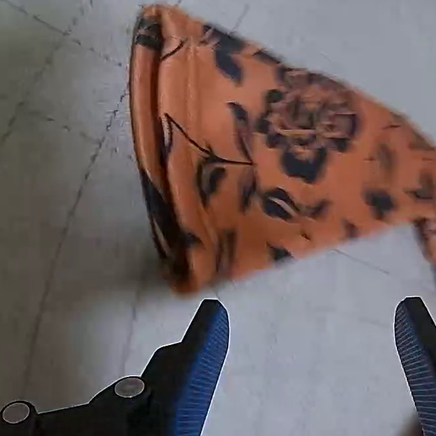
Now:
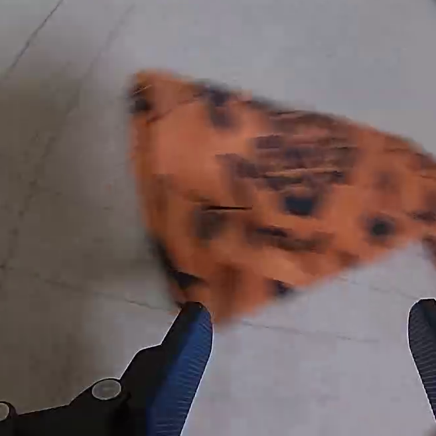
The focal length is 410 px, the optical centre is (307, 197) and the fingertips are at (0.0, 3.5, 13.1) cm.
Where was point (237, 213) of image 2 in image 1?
[241, 168]
